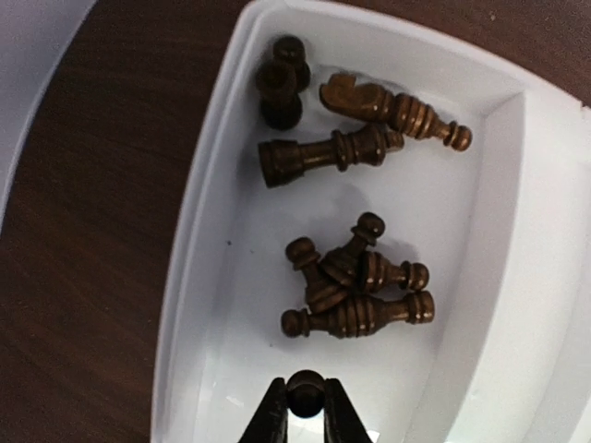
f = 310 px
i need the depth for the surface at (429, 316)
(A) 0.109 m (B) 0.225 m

(A)

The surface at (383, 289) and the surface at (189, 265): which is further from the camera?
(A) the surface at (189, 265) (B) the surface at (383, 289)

(B)

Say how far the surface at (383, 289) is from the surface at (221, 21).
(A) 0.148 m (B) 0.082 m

(A)

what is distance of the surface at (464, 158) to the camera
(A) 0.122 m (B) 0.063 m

(A)

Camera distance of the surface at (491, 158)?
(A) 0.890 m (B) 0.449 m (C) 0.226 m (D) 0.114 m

(D)

